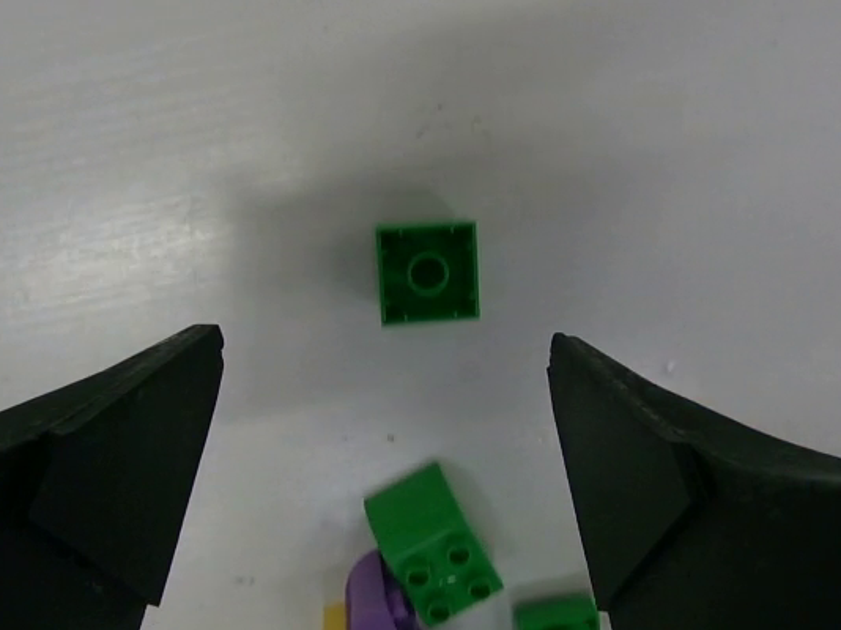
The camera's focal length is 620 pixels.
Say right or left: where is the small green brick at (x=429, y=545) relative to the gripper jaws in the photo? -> right
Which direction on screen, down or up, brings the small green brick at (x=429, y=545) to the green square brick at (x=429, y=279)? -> up
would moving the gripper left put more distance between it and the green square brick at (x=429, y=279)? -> yes
